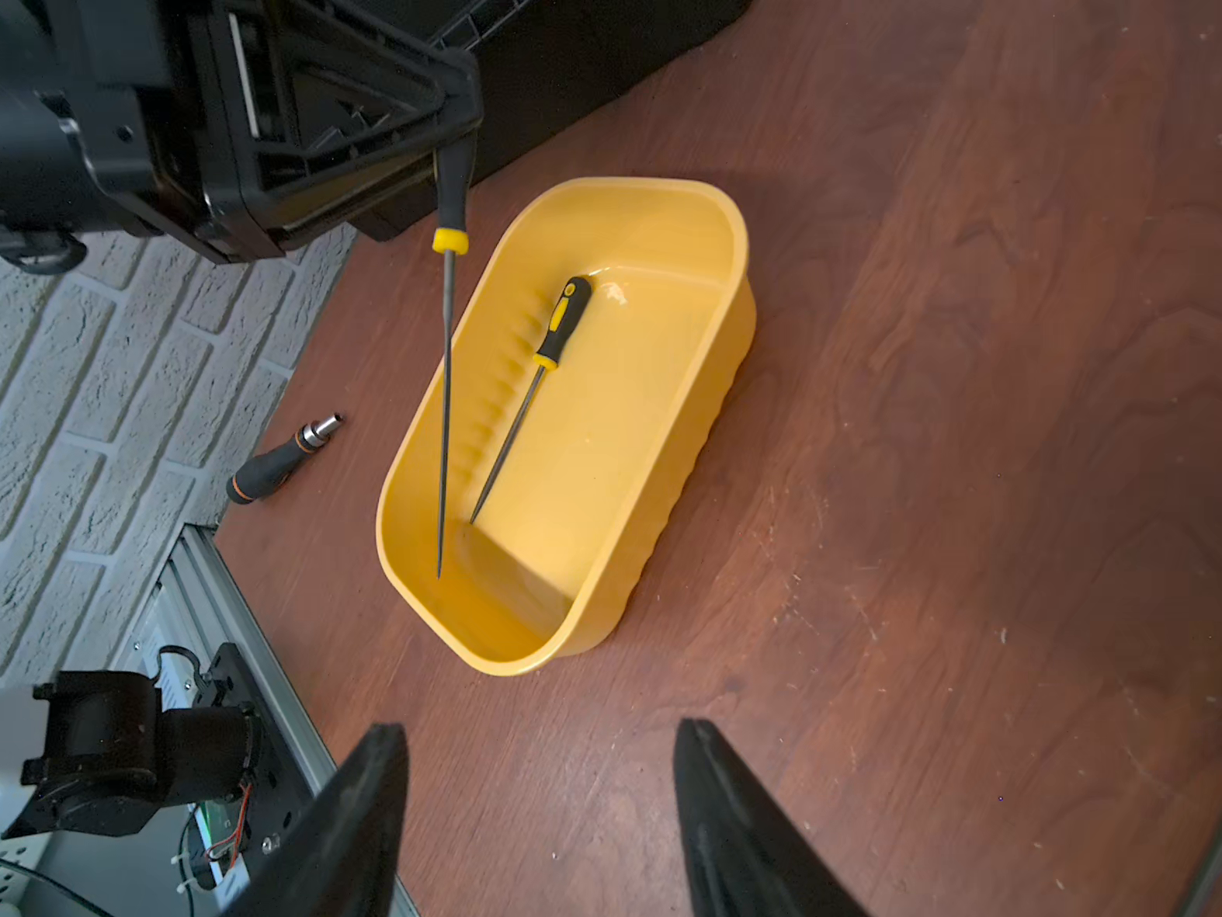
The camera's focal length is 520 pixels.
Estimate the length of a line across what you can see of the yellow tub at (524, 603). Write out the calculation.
Physical span ~ 24.4 cm
Edge pixels: (454, 651), (677, 180)
Span in the image = sqrt((677 - 454)**2 + (651 - 180)**2) = 521 px
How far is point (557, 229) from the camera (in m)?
0.333
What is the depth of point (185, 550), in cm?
60.7
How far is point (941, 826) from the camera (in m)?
0.189
